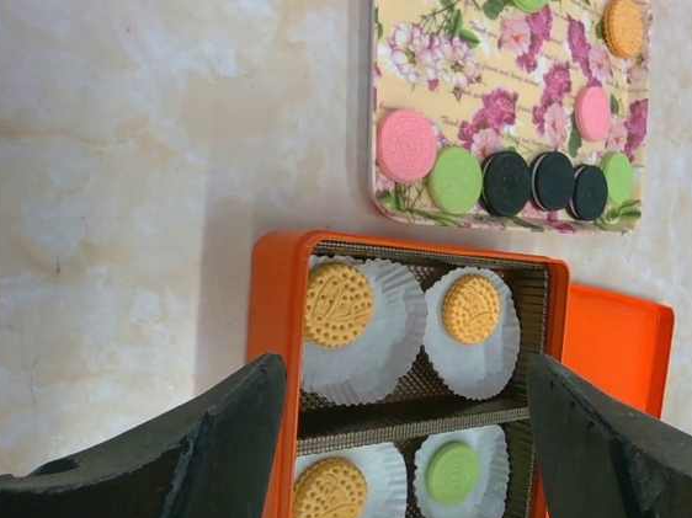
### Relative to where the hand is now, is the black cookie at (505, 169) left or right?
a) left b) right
b

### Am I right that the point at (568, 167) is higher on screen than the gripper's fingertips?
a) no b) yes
b

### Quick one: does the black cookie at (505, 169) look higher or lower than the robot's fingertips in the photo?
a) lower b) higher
b

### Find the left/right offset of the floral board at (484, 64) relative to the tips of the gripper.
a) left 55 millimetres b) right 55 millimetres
b

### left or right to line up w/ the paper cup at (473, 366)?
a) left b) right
b

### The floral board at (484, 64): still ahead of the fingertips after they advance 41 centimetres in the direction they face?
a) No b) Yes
a

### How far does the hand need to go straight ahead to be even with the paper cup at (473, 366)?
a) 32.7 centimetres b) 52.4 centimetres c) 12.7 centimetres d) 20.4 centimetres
c

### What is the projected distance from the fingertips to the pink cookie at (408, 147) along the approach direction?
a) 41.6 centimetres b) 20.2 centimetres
b

